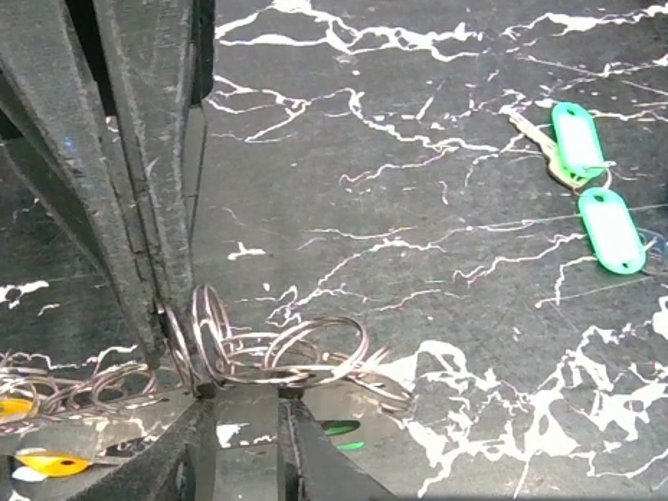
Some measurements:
Query: Quick check: if the gripper pushes 90 mm straight ahead, do the fingertips stop short of the green tag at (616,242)?
A) Yes
B) No
Result: A) Yes
Query: Are the jaws located right of the green tag in this frame?
A) Yes
B) No
Result: B) No
